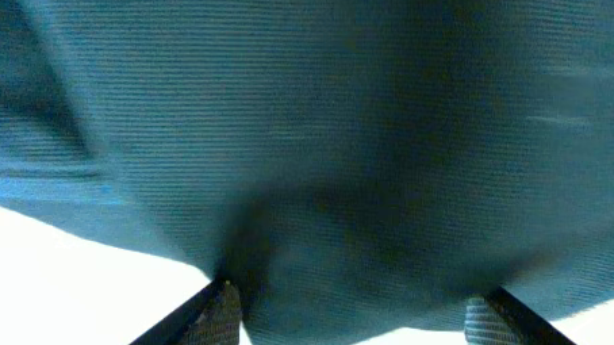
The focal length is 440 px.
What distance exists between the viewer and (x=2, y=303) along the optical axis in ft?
0.550

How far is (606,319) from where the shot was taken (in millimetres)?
122

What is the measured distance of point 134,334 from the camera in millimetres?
159

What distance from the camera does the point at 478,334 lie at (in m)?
0.088

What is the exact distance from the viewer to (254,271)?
0.356ft

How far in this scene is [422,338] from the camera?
136 mm

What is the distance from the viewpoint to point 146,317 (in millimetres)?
155

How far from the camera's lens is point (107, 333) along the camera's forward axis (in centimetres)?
16.2
